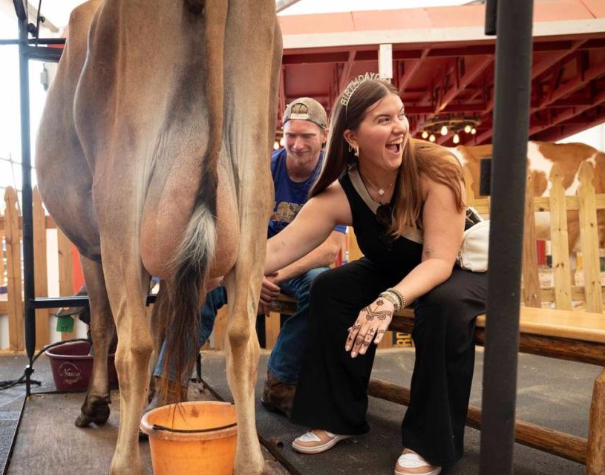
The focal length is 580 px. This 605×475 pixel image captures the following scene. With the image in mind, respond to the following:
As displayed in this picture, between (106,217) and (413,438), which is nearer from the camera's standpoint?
(106,217)

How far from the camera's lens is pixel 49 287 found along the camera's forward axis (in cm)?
706

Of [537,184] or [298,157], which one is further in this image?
[537,184]

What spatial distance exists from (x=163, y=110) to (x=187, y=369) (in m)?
0.72

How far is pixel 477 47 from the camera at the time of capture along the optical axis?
6.45m

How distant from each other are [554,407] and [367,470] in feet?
4.81

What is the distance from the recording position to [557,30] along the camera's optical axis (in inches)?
228

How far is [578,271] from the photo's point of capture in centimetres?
1003

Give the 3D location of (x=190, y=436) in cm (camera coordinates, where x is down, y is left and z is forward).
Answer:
(56, 31, 161)

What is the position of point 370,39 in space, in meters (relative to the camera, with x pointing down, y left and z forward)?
(-1.99, -0.68, 5.83)

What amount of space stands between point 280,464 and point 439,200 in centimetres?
116

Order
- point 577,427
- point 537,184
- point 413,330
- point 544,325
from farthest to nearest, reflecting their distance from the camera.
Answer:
point 537,184, point 577,427, point 413,330, point 544,325

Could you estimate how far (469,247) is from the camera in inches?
91.5

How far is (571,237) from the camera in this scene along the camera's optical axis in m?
6.02

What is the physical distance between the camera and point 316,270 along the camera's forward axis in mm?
3091

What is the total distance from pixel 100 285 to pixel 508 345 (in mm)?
2268

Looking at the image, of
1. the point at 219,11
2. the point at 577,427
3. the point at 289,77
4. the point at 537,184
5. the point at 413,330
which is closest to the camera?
the point at 219,11

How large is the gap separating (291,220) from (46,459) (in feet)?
5.65

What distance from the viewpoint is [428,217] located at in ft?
7.46

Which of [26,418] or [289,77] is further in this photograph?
[289,77]

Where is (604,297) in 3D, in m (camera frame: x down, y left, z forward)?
(0.52, -2.63, 4.92)

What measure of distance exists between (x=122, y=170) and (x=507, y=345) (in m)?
1.19

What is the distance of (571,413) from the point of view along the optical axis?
301 cm
